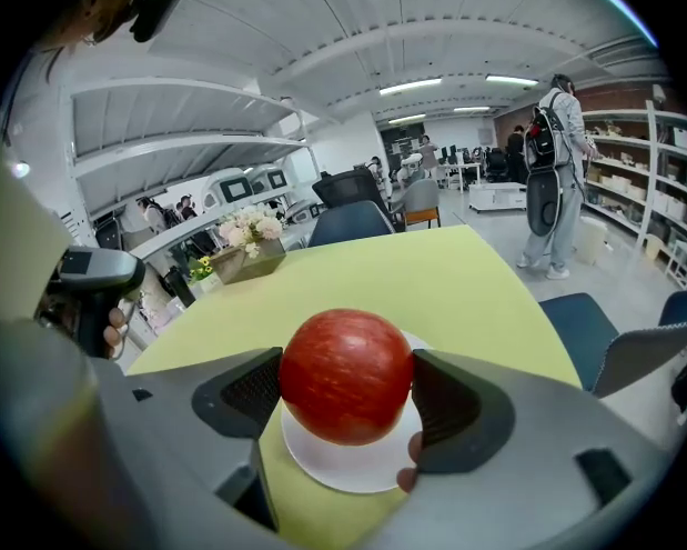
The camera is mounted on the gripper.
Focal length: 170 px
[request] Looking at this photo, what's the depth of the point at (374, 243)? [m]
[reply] 0.419 m
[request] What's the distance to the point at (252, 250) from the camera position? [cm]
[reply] 34.8 cm
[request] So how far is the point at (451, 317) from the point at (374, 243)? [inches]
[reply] 10.9 in
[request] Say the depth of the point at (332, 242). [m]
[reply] 0.728 m
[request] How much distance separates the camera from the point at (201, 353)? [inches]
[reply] 9.2 in
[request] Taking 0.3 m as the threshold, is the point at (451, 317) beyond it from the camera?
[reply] no
